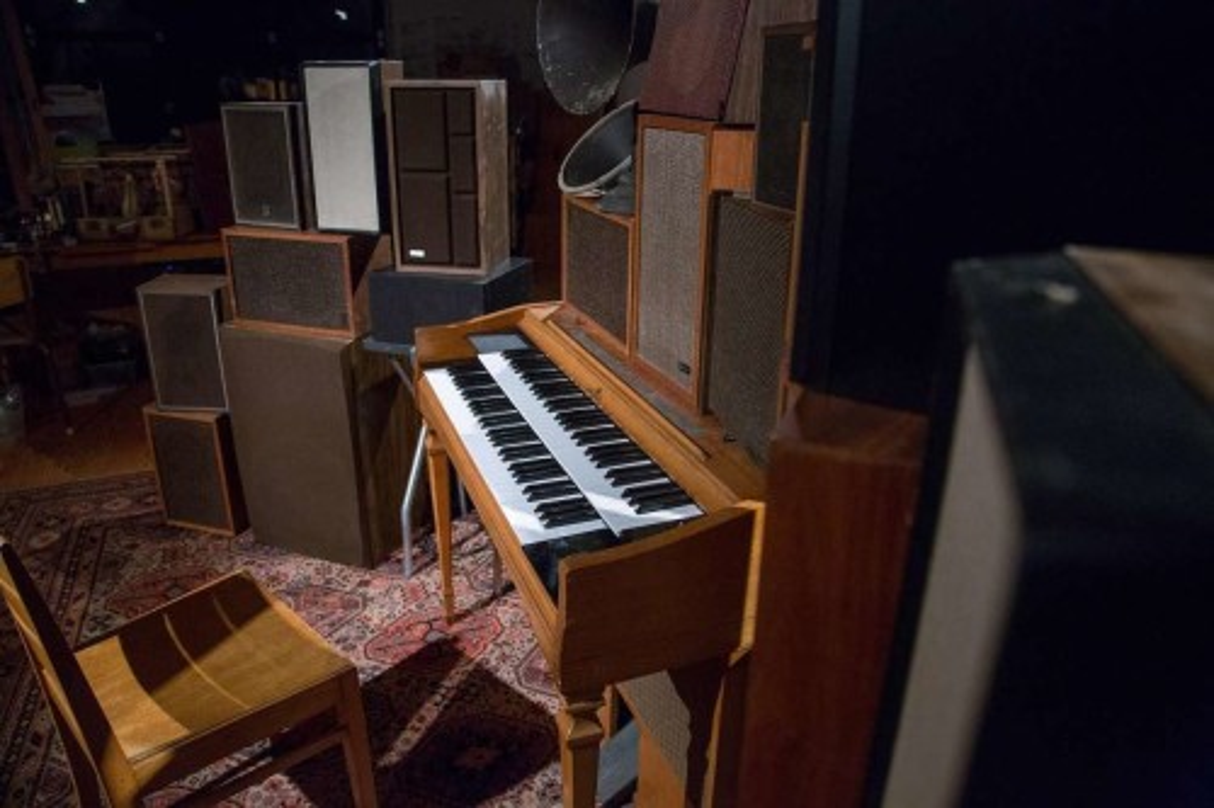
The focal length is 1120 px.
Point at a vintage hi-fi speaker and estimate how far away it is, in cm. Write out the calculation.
Pixel: (678, 241)
Edges: (671, 391), (690, 120)
Apparent size = √((690 - 671)² + (391 - 120)²) = 272 px
Actual size ≈ 51.1 cm
Distance from the camera = focal length · actual size / apparent size = 1120 · 51.1 / 272 = 210.4 cm
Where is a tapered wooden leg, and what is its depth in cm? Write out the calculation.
Pixel: (443, 515)
Edges: (433, 433), (450, 622)
Apparent size = √((450 - 433)² + (622 - 433)²) = 190 px
Actual size ≈ 49.9 cm
Distance from the camera = focal length · actual size / apparent size = 1120 · 49.9 / 190 = 294.1 cm
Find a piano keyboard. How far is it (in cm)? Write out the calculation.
Pixel: (554, 450)
Edges: (440, 367), (656, 527)
Apparent size = √((656 - 440)² + (527 - 367)²) = 269 px
Actual size ≈ 54.7 cm
Distance from the camera = focal length · actual size / apparent size = 1120 · 54.7 / 269 = 227.7 cm
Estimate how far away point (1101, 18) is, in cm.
99.0
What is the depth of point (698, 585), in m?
1.769
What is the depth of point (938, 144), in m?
1.000
